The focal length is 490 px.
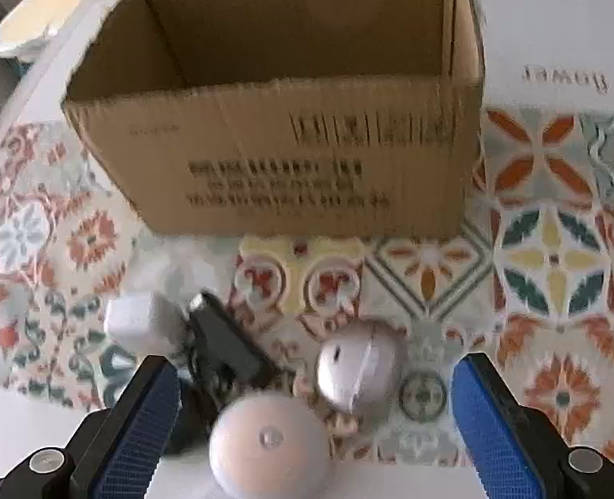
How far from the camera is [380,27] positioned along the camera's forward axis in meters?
0.340

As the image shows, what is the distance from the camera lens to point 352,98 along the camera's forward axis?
0.720 ft

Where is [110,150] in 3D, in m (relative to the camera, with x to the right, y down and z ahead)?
(-0.119, -0.059, 0.277)

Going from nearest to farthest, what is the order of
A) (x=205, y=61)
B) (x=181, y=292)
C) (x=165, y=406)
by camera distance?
(x=165, y=406), (x=181, y=292), (x=205, y=61)

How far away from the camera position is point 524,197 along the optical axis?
1.127ft

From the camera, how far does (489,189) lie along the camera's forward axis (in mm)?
352

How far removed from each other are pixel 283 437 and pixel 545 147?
11.73 inches

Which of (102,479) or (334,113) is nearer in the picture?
(102,479)

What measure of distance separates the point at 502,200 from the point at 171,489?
0.308 meters

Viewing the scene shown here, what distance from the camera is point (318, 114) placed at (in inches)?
9.16

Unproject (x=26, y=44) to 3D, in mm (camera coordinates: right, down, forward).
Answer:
(-779, -562, 1113)

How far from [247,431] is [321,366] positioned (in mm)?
58

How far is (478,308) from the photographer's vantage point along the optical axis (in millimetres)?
309

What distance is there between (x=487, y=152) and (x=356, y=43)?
0.135 metres

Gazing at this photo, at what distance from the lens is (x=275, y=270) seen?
349 mm

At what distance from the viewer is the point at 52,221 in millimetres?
412

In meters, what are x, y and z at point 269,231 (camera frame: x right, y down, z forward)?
(-0.027, -0.013, 0.349)

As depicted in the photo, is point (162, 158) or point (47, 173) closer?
point (162, 158)

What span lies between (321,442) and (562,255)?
0.208m

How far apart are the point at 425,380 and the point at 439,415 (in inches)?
0.94

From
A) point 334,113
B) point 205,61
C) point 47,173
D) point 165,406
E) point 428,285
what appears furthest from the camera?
point 47,173

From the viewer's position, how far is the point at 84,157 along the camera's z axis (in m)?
0.446

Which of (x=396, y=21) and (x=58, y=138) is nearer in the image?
(x=396, y=21)
